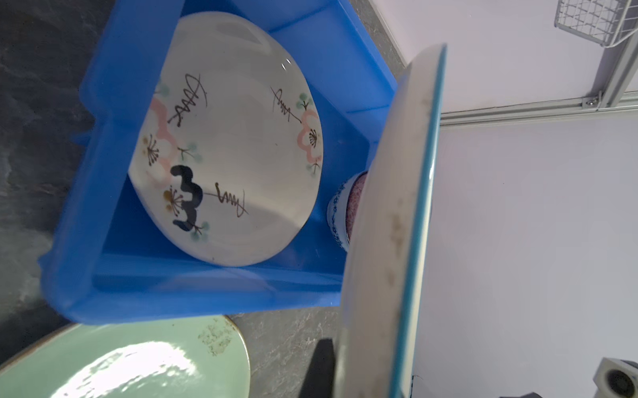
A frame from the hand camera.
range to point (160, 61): 12.7 centimetres
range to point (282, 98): 28.9 centimetres
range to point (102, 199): 11.4 centimetres
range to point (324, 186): 36.9 centimetres
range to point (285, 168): 30.0 centimetres
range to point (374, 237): 6.6 centimetres
